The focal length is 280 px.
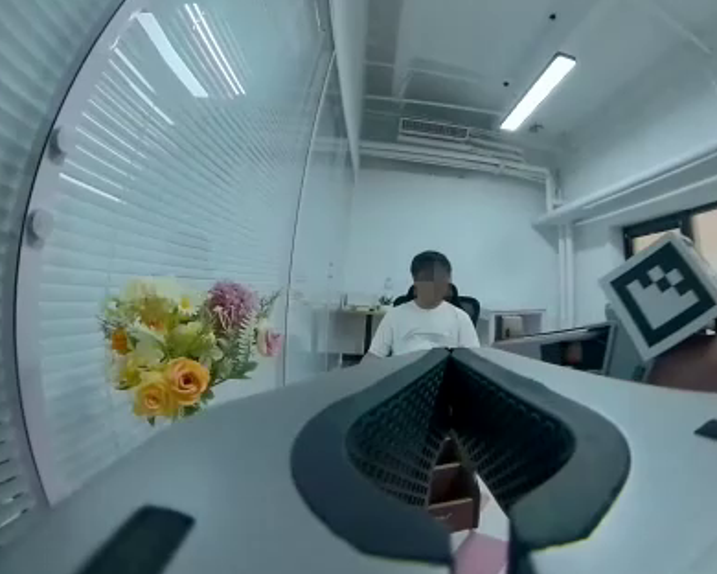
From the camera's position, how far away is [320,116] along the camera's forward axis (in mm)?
1412

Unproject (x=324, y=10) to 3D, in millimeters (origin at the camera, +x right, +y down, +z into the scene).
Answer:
(-271, -1289, 964)

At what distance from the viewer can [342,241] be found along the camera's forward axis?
122.25 inches

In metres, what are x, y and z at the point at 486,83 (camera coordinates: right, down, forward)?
(1.324, -2.255, 2.305)

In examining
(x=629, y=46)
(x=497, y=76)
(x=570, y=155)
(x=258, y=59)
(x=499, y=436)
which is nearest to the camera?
(x=499, y=436)

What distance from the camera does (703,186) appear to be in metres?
1.103

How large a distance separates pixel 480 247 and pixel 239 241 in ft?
10.653

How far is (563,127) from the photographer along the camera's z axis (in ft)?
8.357

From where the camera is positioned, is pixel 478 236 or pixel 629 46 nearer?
pixel 629 46

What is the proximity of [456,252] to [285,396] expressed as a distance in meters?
3.610

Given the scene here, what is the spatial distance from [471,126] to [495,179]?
869mm

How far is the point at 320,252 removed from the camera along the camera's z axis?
2.004 metres

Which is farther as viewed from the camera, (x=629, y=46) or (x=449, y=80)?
(x=449, y=80)

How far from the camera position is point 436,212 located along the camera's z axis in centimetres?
344.6

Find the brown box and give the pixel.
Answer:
[453,493]

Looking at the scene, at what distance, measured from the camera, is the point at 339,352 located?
347.7cm

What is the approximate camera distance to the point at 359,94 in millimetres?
2442

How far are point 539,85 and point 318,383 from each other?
270.9 cm
